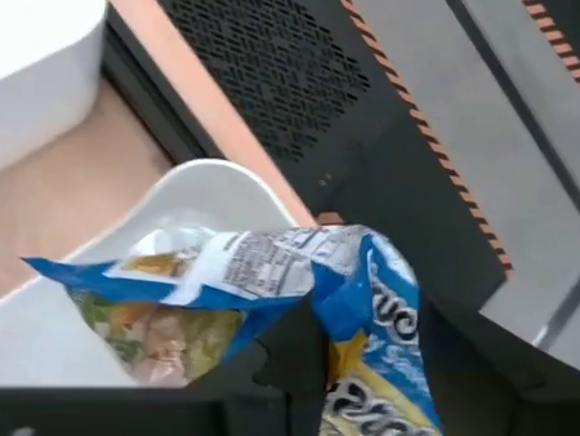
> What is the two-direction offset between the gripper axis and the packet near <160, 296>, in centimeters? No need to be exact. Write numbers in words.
Left by six centimetres and up by zero centimetres.
